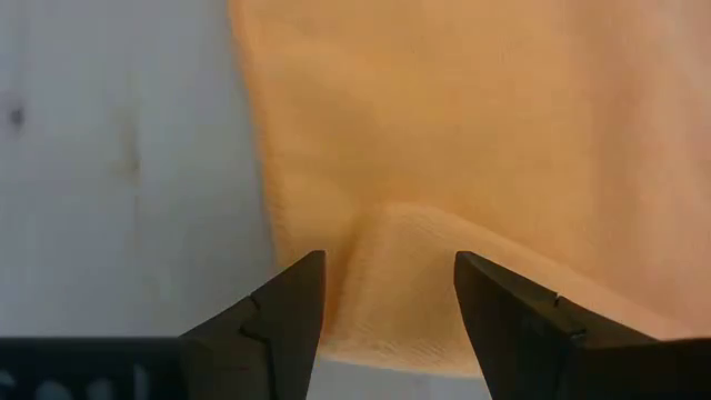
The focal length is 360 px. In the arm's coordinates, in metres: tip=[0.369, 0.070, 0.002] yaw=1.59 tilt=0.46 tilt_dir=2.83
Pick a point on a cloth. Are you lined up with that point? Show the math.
Cloth: pixel (484, 127)
Where the gripper would land: (384, 260)
Error right in the picture: about 0.041 m
Error up in the picture: about 0.049 m
Picture right, in the arm's axes = (cos(yaw), sin(yaw)) = (cos(1.59), sin(1.59)) = (-0.019, 1.000)
Picture up, in the arm's axes = (-sin(yaw), cos(yaw)) = (-1.000, -0.019)
Move = error right * picture right + error up * picture up = 0.041 * (-0.019, 1.000) + 0.049 * (-1.000, -0.019) = (-0.050, 0.040) m
New position = tip + move = (0.369, 0.070) + (-0.050, 0.040) = (0.319, 0.110) m
Distance to move = sqrt((-0.050)^2 + 0.040^2) = 0.064 m
Lined up (within 0.02 m)? 0.064 >= 0.02, so no
